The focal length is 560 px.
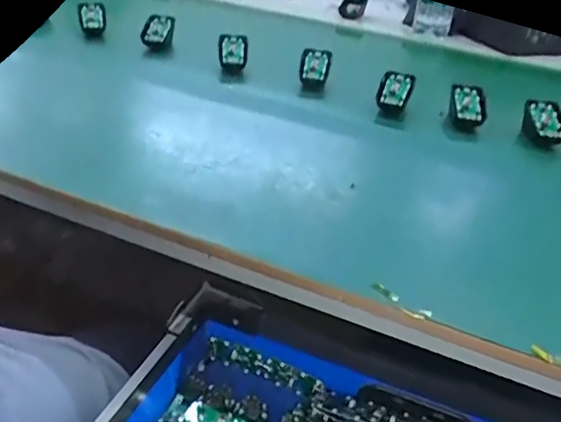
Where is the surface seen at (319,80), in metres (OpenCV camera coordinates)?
(0.057, -0.191, 0.831)

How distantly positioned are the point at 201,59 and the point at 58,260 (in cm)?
82.4

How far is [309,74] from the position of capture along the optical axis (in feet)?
2.747

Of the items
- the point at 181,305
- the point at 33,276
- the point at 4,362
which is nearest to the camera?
the point at 4,362

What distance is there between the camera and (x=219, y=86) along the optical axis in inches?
33.49

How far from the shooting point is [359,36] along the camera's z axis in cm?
110.8

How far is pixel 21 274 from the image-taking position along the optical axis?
151.5 centimetres

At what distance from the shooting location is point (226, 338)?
1.829 feet

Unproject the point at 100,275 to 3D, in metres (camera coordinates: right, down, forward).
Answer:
(-0.451, 0.162, 1.414)

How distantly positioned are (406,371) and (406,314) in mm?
66

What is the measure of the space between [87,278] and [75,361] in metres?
0.977

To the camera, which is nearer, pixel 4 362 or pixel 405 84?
pixel 4 362

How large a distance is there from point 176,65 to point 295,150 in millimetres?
369

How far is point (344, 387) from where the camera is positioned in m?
0.523

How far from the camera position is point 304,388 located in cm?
54.4

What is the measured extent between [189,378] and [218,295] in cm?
8.9

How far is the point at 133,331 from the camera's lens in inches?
57.67

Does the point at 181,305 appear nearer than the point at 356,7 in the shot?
Yes

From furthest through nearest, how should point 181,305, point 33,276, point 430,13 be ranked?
point 33,276 > point 430,13 > point 181,305

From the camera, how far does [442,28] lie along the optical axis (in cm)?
110.0

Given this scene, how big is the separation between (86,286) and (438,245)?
97.7 cm

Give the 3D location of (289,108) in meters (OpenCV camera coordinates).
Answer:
(0.013, -0.147, 0.811)
